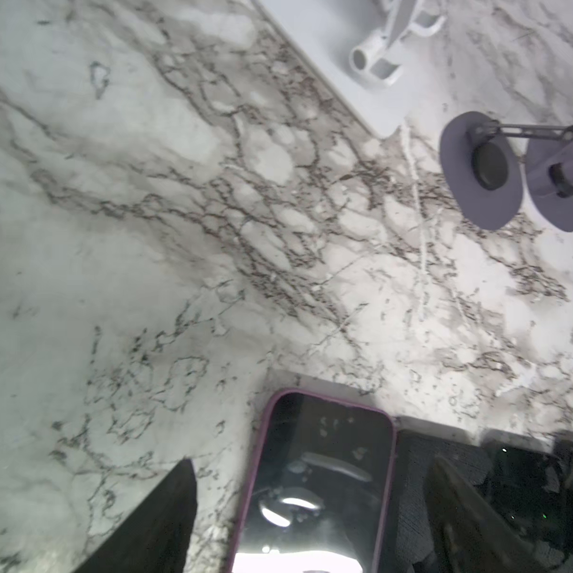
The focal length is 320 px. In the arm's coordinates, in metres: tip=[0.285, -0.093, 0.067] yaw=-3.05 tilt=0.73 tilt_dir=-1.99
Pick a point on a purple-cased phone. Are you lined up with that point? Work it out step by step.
Purple-cased phone: at (314, 486)
Where the gripper would land if lowered vertically: (258, 435)
Offset right in the image ≈ 0.026 m
Offset up in the image ≈ -0.023 m
Image right, in the arm's axes = (cos(yaw), sin(yaw)) = (cos(-3.05), sin(-3.05)) = (-0.996, -0.091)
Image up, in the arm's axes = (-sin(yaw), cos(yaw)) = (0.091, -0.996)
Move = offset right × image right + offset up × image up = 0.026 × (-0.996, -0.091) + (-0.023) × (0.091, -0.996) = (-0.028, 0.021) m
Target = tip + move = (0.285, -0.093) + (-0.028, 0.021) = (0.257, -0.072) m
Length of the move = √((-0.028)² + 0.021²) = 0.035 m
Lined up (within 0.02 m)? 0.035 ≥ 0.02, so no
